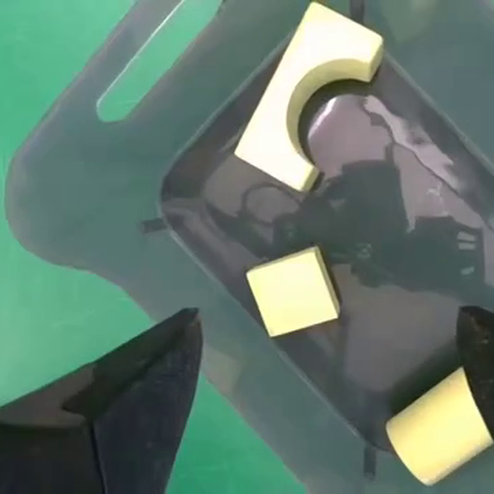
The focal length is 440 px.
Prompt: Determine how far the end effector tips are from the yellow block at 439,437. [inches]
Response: 3.6 in.

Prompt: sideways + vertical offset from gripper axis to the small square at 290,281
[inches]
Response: The alignment correction needed for the small square at 290,281 in the tool frame is 0.3 in to the left and 0.8 in down.

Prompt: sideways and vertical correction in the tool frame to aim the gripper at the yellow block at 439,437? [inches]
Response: Move 1.9 in to the right and 2.7 in down.

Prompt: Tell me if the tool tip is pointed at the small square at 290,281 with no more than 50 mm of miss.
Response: Yep

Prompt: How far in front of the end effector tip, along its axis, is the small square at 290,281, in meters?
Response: About 0.070 m, forward only.

